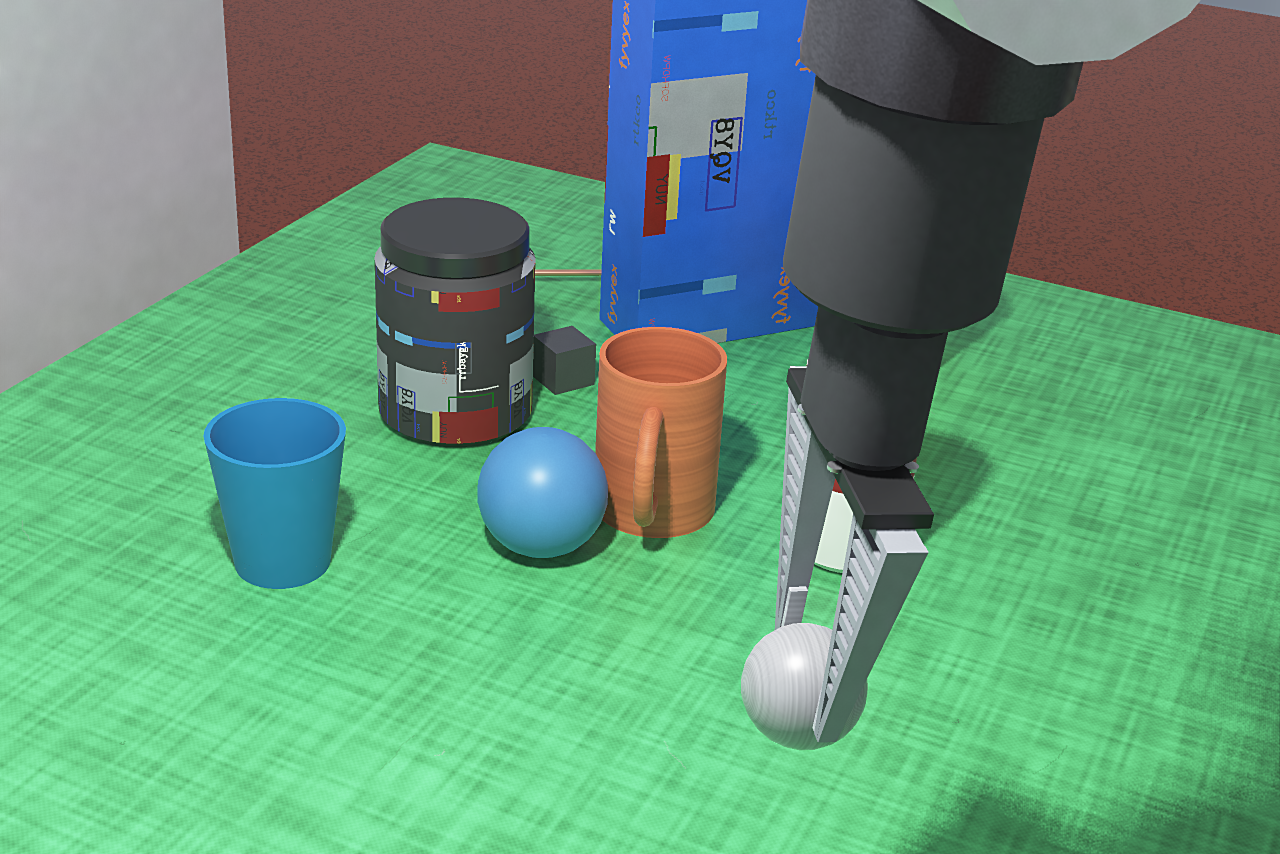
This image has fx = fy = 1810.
please estimate depth for the ball at pixel column 791, row 685
Report lengths in centimetres. Just the number. Answer: 59.2
camera to point column 329, row 32 distance pls
Report lengths in centimetres. Just the number. Answer: 457.5
nearer the camera? point column 859, row 196 or the cup at pixel column 278, row 498 Answer: point column 859, row 196
Point column 1273, row 123 further away than the mug at pixel column 660, row 429? (yes/no) Answer: yes
What's the depth to point column 1212, row 367? Report lengths in centimetres. Just the number. Answer: 115.5
Depth estimate for point column 558, row 524, please. Report lengths in centimetres. Just the number. Answer: 89.2
From the viewpoint of this shot, is point column 491, row 245 under 70cm away? (yes/no) Answer: no
How far back from the lens is point column 473, row 264? Report lengths in centimetres. Just the number. Answer: 96.5
